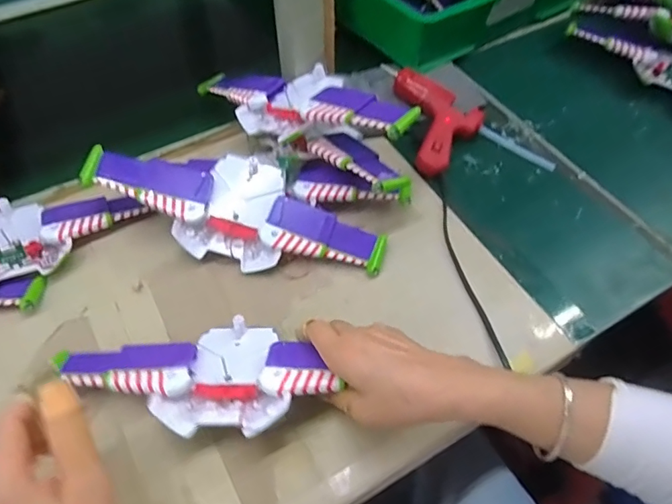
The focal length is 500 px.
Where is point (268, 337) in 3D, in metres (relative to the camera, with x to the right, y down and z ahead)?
(-0.059, 0.075, 0.434)

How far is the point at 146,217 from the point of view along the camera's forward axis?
0.52m

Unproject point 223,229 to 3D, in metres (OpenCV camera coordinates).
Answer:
(-0.112, -0.022, 0.493)

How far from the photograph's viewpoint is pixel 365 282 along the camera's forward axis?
48.7 centimetres

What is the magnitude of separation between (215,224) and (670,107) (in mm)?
584

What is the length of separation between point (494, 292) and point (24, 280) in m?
0.45

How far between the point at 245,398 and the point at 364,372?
0.10 meters

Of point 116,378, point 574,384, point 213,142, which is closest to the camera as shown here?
point 574,384

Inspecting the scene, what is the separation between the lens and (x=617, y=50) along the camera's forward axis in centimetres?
66.3

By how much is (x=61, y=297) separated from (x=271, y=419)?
0.814 feet

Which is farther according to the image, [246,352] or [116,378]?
[246,352]

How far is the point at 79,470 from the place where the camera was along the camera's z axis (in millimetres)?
282

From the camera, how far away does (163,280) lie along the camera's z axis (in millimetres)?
487

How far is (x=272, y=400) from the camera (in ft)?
1.24

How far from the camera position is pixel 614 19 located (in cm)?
69.9

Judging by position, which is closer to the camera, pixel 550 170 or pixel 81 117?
pixel 550 170

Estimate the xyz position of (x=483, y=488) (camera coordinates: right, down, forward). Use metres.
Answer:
(0.154, 0.248, 0.522)

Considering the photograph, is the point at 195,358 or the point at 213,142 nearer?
the point at 195,358

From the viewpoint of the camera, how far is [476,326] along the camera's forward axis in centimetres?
46.3

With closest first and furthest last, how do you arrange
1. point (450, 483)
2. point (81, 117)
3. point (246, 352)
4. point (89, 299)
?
point (246, 352) < point (89, 299) < point (450, 483) < point (81, 117)

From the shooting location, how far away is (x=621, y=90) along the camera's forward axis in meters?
0.65

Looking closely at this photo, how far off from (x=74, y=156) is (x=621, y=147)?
1195 millimetres

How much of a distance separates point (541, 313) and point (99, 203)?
1.496 ft
